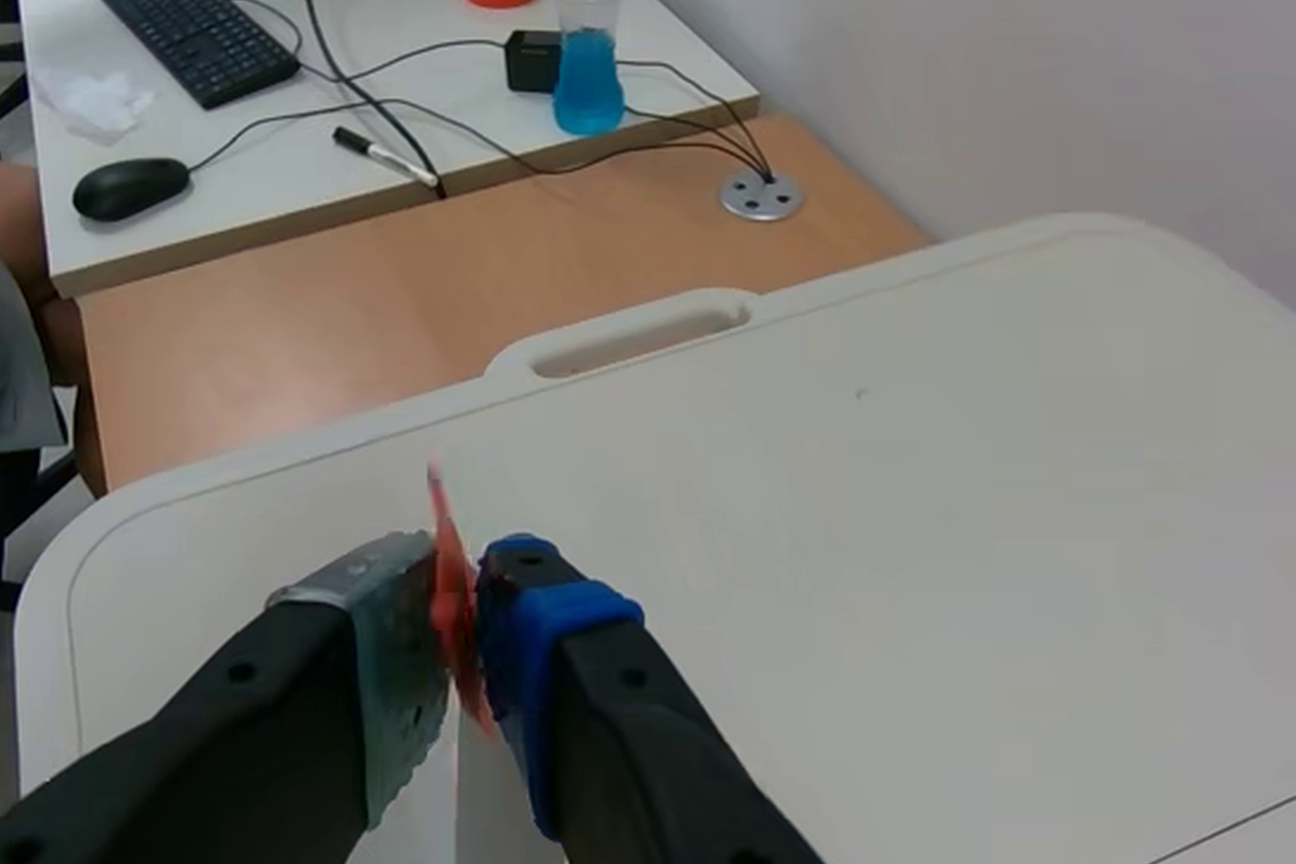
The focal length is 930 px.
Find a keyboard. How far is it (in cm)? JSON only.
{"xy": [197, 34], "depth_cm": 101.1}
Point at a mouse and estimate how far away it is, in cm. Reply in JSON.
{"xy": [112, 190], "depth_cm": 82.6}
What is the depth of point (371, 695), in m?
0.107
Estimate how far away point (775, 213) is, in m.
0.814
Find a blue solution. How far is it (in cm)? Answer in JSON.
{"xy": [591, 95], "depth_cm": 87.5}
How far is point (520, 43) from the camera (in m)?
0.913
